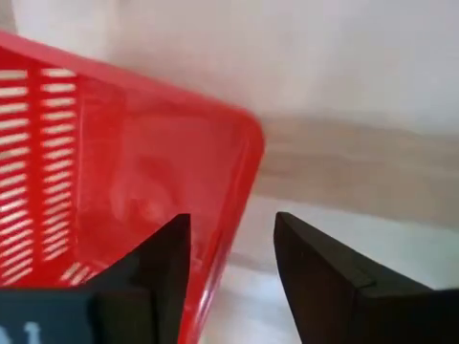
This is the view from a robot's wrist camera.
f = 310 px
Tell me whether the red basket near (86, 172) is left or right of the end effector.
left
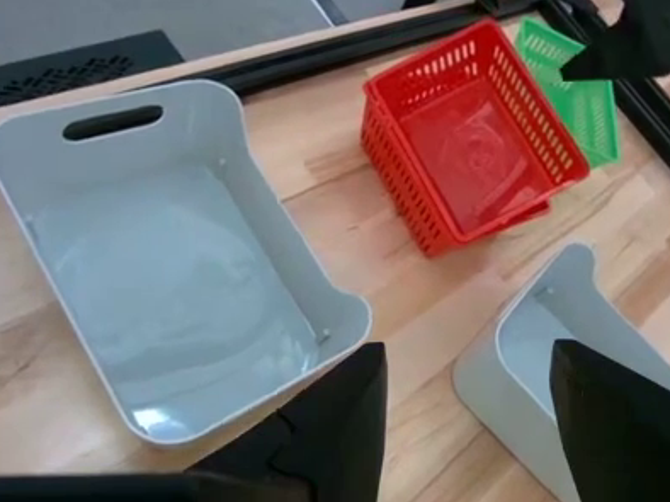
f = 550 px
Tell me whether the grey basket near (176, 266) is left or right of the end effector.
left
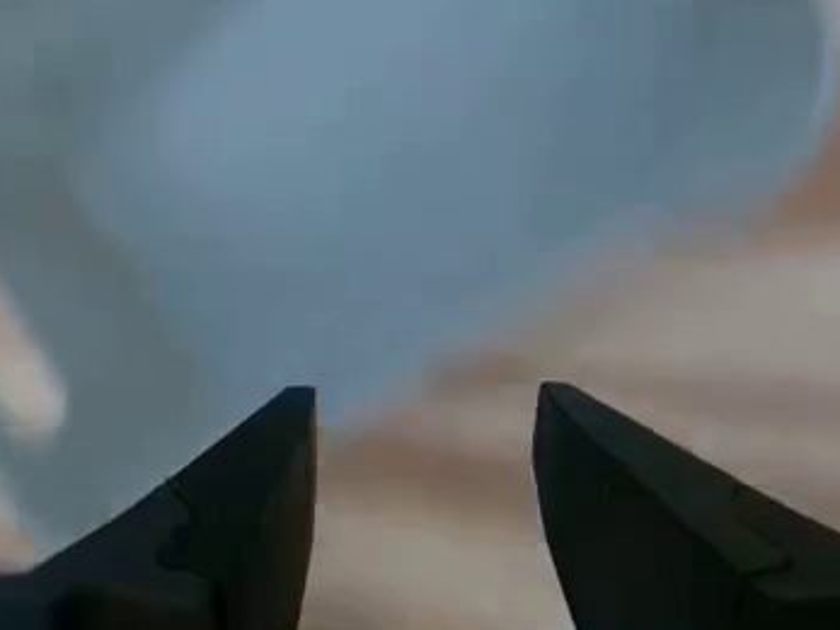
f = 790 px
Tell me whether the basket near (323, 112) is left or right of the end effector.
left
